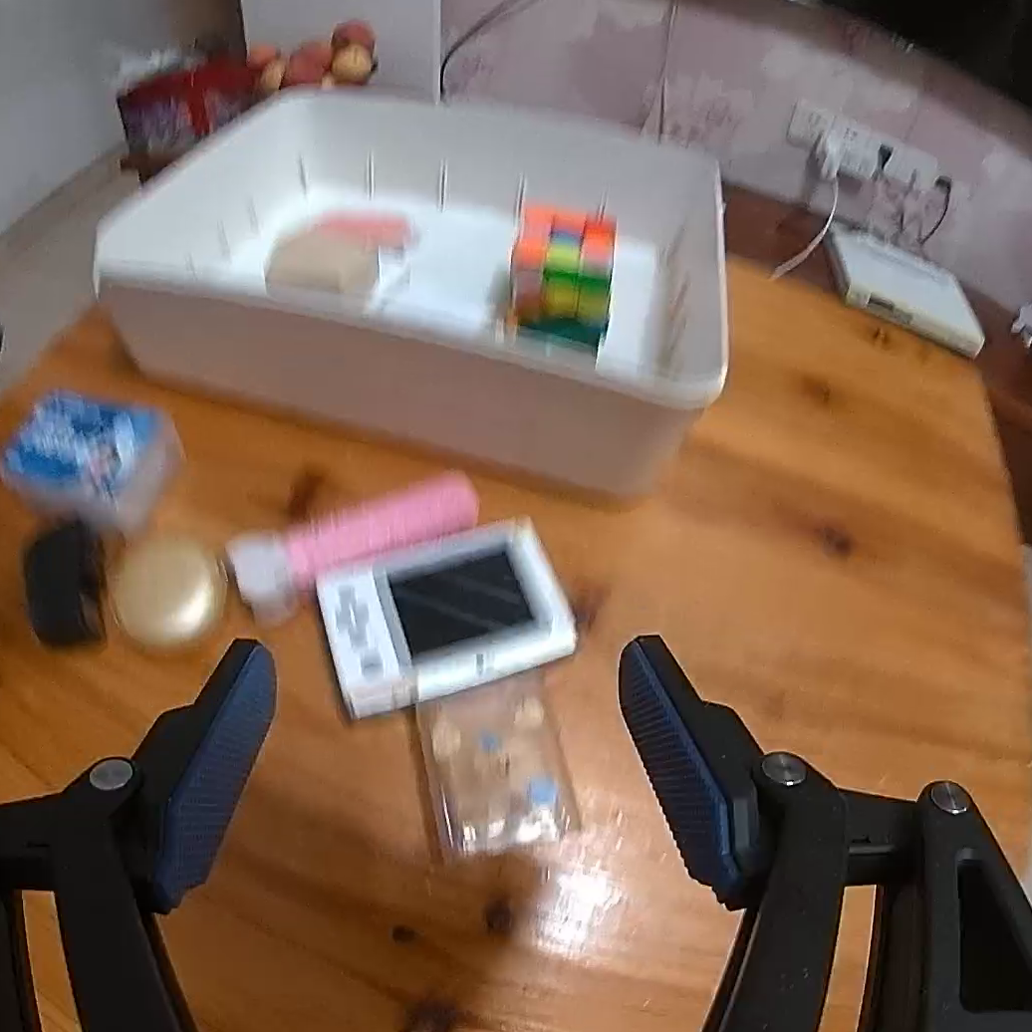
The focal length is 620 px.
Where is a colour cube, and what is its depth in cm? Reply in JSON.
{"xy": [563, 269], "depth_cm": 30.9}
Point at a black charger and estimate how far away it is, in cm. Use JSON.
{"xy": [68, 583], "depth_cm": 22.7}
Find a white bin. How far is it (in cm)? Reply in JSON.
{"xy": [441, 391], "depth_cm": 25.4}
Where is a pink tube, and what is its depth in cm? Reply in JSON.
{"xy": [367, 536], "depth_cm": 24.5}
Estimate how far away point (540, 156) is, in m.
0.380
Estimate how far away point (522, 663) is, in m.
0.215
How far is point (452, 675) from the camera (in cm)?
21.1
